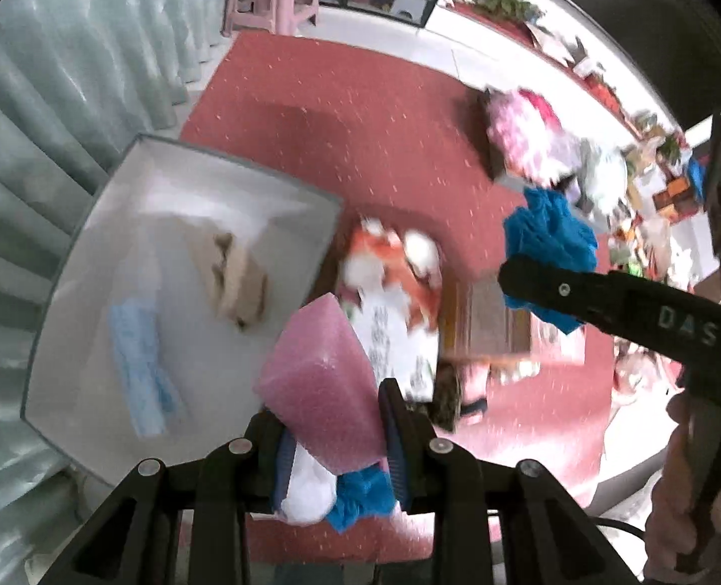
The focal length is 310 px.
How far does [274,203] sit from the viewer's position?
27.3 cm

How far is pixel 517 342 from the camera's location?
19.8 centimetres

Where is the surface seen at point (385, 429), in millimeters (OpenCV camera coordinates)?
(9, 45, 95)

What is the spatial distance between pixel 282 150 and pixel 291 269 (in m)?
0.135

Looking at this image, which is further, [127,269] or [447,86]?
[447,86]

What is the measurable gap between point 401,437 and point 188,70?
126.0cm

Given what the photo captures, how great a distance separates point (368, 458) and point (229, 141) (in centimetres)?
32.8

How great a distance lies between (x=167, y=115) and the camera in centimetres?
74.6

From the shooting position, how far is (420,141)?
13.76 inches

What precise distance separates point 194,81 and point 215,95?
0.911 meters

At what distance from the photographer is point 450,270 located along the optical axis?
320 millimetres

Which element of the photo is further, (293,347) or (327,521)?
(327,521)

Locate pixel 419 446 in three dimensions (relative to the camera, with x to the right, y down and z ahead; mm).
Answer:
(17, 42, 76)

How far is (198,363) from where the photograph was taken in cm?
23.3

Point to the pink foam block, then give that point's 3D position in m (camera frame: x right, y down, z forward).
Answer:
(324, 395), at (-0.010, 0.029, 0.084)

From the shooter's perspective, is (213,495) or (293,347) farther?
(293,347)

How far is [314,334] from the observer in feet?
0.301

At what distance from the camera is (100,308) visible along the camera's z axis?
0.213m
